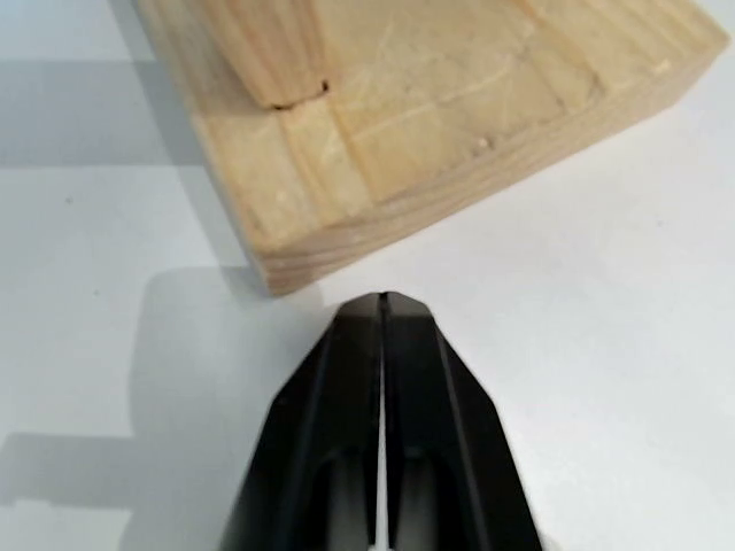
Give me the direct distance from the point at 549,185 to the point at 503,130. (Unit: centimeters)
3.9 cm.
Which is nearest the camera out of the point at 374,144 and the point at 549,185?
The point at 374,144.
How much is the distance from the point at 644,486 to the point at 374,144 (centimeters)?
11.9 cm.
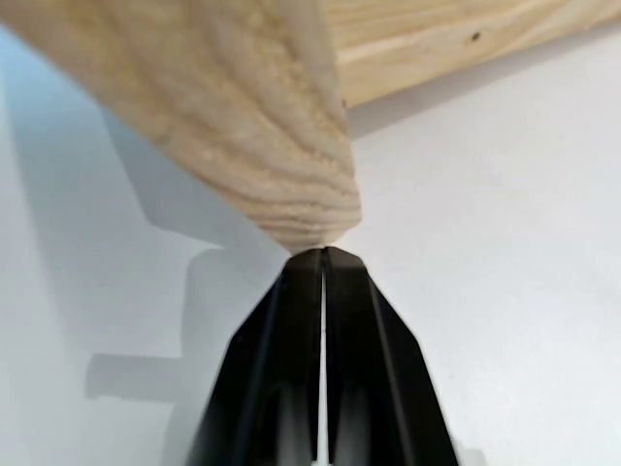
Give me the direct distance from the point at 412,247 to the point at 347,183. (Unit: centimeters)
6.0 cm.
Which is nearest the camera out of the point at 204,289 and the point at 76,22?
The point at 76,22.
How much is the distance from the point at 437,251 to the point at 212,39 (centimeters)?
11.1 cm.
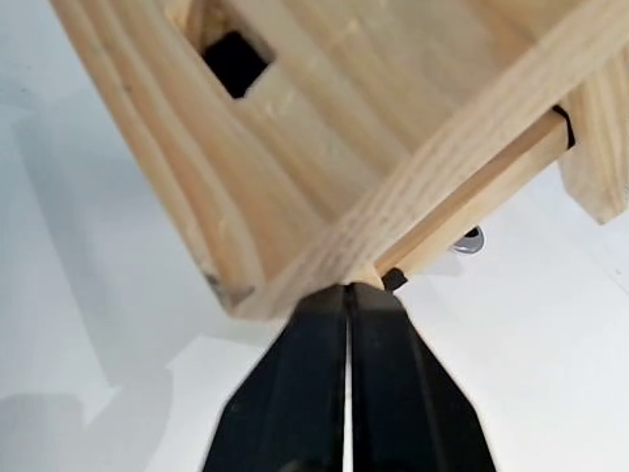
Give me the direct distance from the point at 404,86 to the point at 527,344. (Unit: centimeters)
31.6 cm.
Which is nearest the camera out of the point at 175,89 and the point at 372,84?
The point at 372,84.
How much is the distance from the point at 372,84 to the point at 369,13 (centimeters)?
1.8 cm.
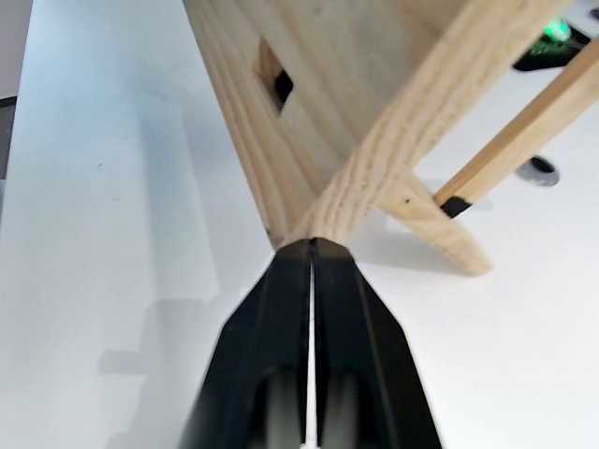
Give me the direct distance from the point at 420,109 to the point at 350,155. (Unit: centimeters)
2.2 cm.
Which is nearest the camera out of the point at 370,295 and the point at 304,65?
The point at 370,295.
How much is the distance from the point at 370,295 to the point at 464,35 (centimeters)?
6.5 cm.
